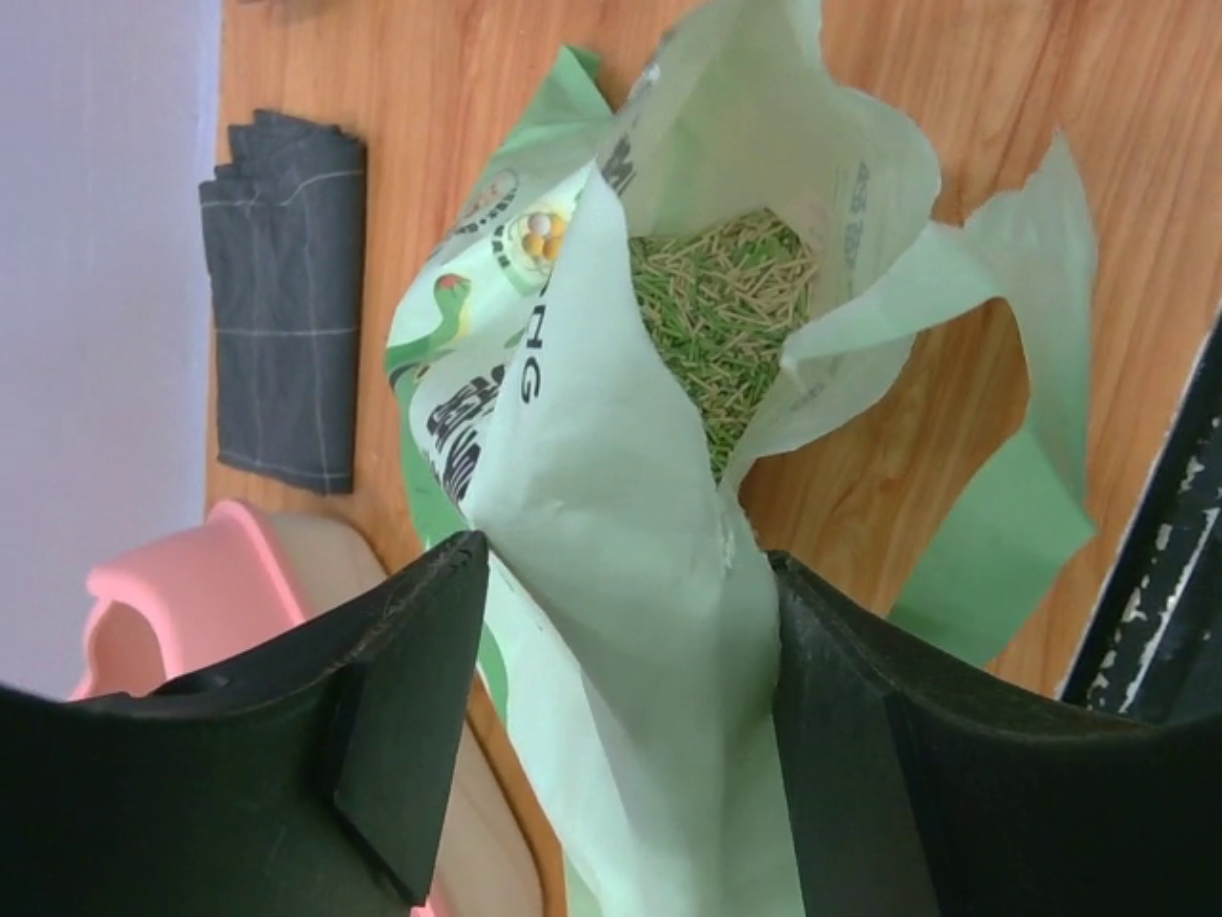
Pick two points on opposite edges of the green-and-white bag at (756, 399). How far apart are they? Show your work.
Real size ≈ 19.5 cm
Edge pixels: (522, 761), (925, 139)
Size in the image = sqrt((925 - 522)^2 + (761 - 139)^2) = 741 px
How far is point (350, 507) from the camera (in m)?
0.53
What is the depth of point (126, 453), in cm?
68.2
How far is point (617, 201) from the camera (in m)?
0.10
